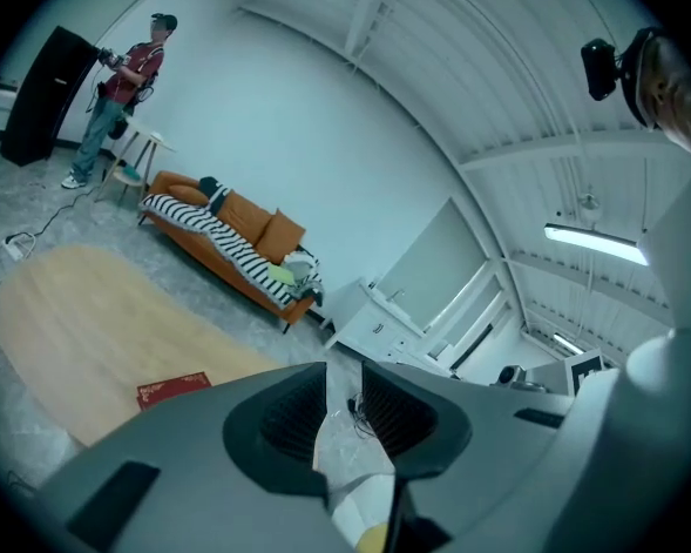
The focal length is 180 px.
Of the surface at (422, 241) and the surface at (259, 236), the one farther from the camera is the surface at (422, 241).
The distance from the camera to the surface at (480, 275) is 2.76m.
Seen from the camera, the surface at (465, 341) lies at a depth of 3.22m.
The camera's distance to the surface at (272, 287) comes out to 1.34m.
